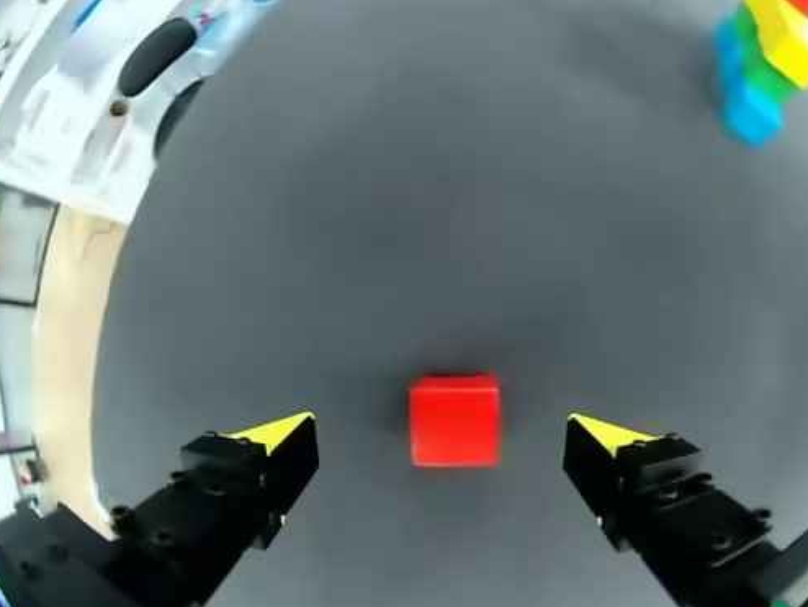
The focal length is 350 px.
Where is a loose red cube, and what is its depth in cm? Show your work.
Location: (455, 418)
Edge pixels: (409, 420), (499, 420)
Span in pixels = 499 - 409 = 90 px
Physical span ≈ 3.1 cm
Depth = focal length · physical span / span in pixels = 350 · 3.1 / 90 = 12.1 cm
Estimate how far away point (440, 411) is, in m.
0.115
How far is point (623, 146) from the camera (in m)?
0.146
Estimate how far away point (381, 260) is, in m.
0.155
